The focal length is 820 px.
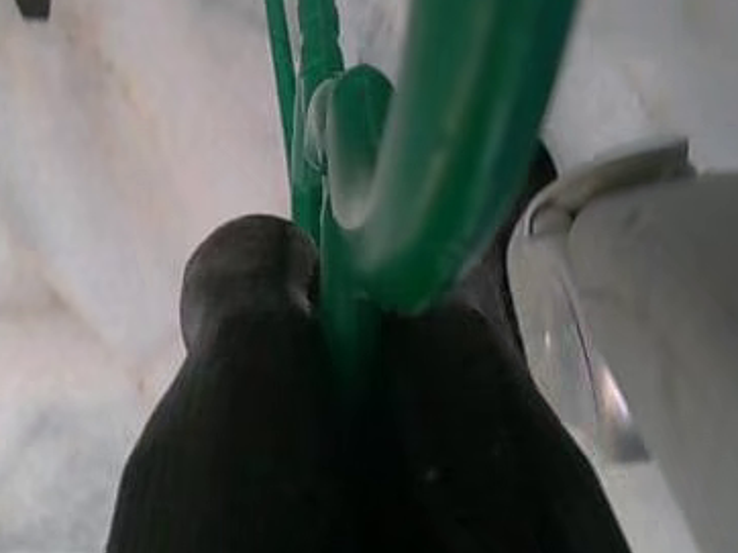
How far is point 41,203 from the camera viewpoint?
62.6 cm

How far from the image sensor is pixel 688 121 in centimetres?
60.1

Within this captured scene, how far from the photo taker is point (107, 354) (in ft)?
2.099

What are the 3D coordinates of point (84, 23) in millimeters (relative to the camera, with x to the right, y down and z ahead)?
(-218, -194, 605)

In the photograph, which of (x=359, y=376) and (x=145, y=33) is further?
(x=145, y=33)

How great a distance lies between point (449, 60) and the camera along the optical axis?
3.09 inches

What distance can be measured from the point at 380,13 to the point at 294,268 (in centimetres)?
54.9

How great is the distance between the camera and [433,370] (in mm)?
73

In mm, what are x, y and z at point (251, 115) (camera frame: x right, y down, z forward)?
(-89, -121, 611)

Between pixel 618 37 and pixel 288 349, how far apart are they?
1.908 ft

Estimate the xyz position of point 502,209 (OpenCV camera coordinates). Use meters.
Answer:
(0.013, -0.007, 0.082)

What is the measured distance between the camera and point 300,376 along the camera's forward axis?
68 millimetres

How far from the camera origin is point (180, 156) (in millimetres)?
617

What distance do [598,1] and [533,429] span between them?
1.905 ft

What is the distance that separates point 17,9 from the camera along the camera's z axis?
60.3 cm

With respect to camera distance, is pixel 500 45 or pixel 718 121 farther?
pixel 718 121

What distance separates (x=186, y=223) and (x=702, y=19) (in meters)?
0.396

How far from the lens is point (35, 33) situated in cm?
60.7

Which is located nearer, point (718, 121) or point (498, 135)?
point (498, 135)

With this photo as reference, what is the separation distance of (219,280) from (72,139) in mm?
590
